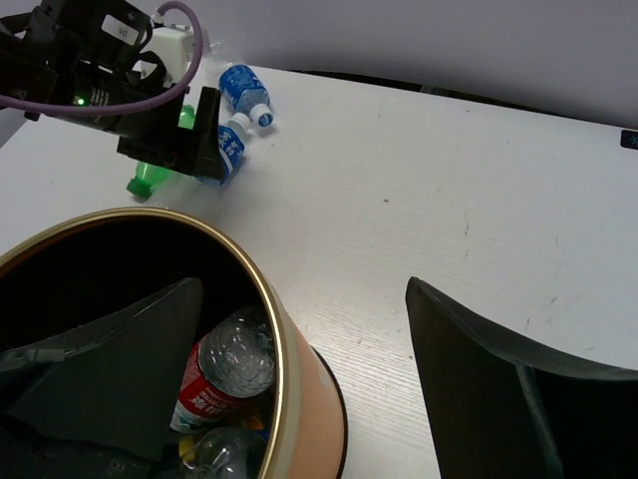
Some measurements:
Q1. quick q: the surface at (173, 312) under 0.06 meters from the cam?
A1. no

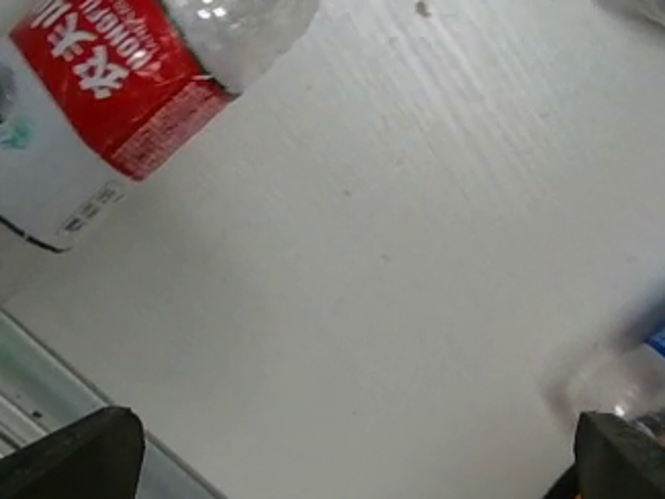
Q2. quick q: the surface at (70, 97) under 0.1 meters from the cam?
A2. no

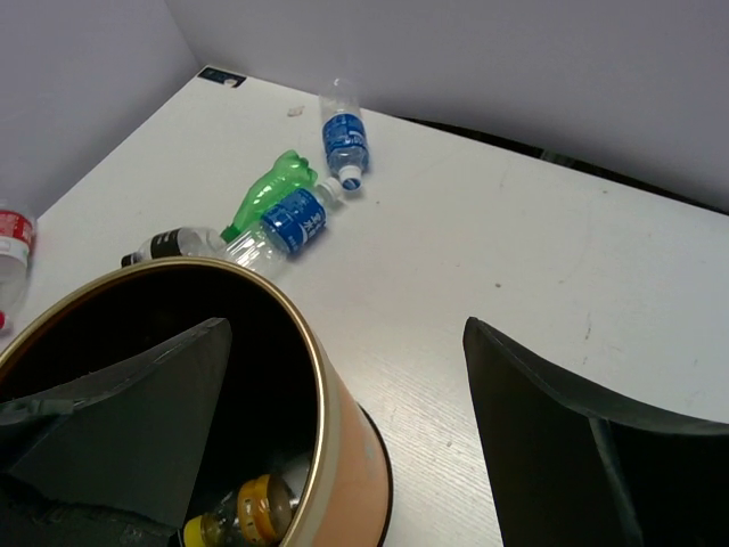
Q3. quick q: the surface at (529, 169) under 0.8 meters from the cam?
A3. yes

